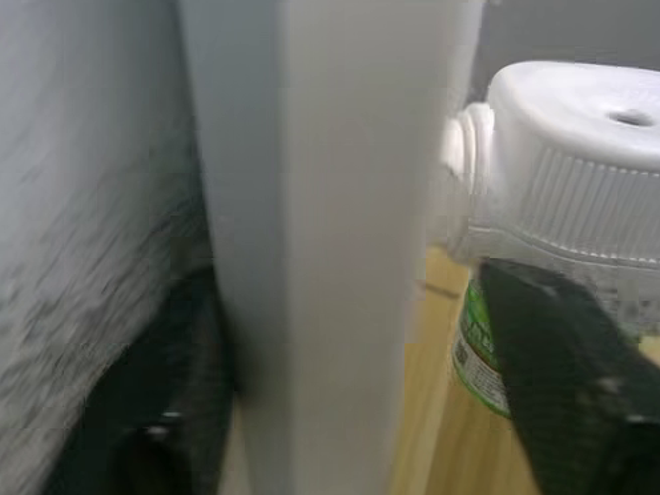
<question>Roughly how far is the surface at column 312, row 434 from the surface at column 571, row 331 in the actual scene? Roughly is fine.</question>
<answer>4 cm</answer>
<question>Calculate the distance from the surface at column 16, row 393 to the surface at column 40, row 193. Roughly is fine.</question>
<answer>3 cm</answer>
<question>I need to know: is the surface at column 390, row 417 nearer the camera than the surface at column 16, row 393 is? True or false?</question>
<answer>false</answer>
<question>Using depth, how far is the surface at column 579, row 403 from the surface at column 390, row 417? Roughly is fine.</question>
<answer>4 cm</answer>
<question>What depth does the camera see the surface at column 571, row 331 at? Roughly is fine.</question>
<answer>7 cm</answer>
<question>how about the surface at column 88, row 248, is it farther than 10 cm from the camera
True or false?</question>
<answer>false</answer>
<question>Please verify whether the lens is less than 10 cm from the surface at column 579, row 403. True or false?</question>
<answer>true</answer>
<question>Estimate how far from the lens the surface at column 312, row 434 is. Roughly is fine.</question>
<answer>9 cm</answer>
